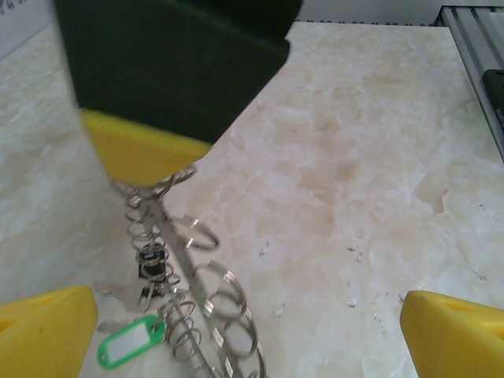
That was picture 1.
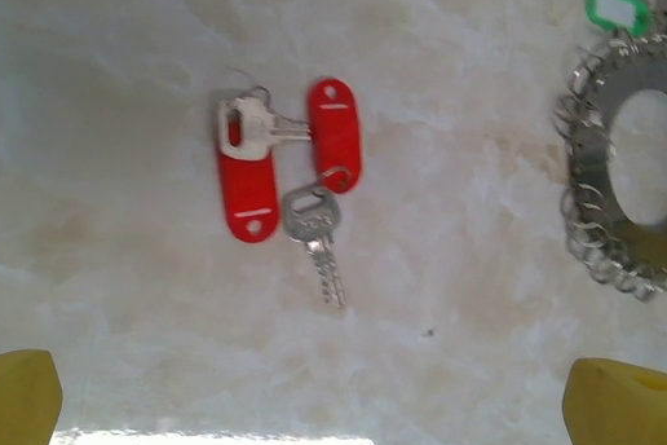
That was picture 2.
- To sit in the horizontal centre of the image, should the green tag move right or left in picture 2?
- left
